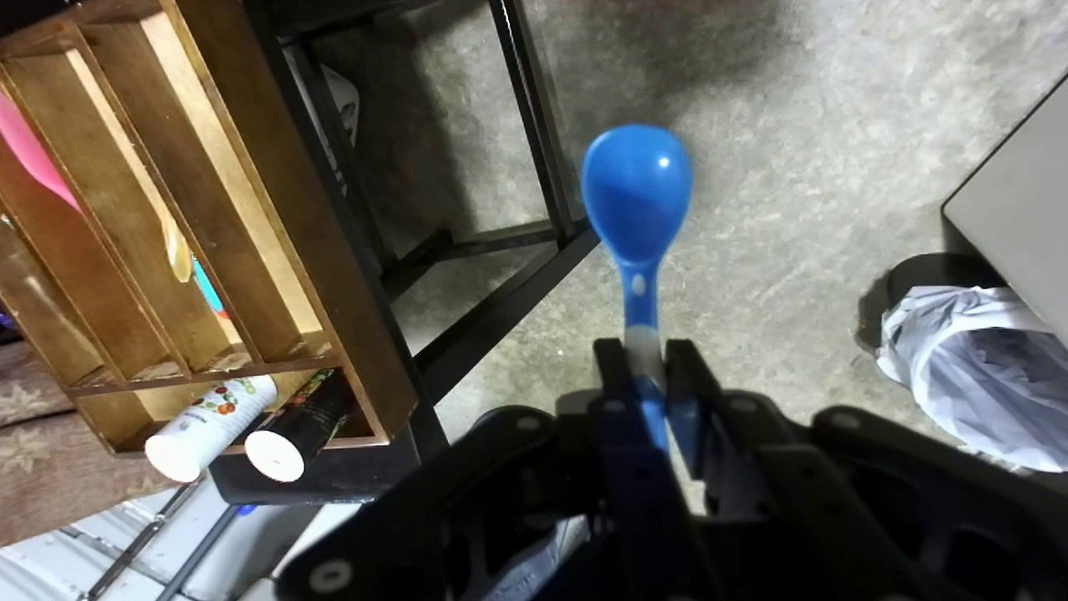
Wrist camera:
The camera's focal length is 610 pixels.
**Question:** Any idea how wide the black canister at column 304, row 425 is? No need to be exact.
**Answer:** I'd estimate 4 cm.

**Question:** How far is the black canister at column 304, row 425 from where the picture was taken? No need to be exact.
**Answer:** Depth: 41 cm.

**Question:** Could you figure out which of the white canister at column 213, row 425 and the dark-brown box is farther away?
**Answer:** The white canister is the more distant one.

**Question:** Can you see whether the lined bin or the pink utensil is farther from the camera?
**Answer:** The more distant is the lined bin.

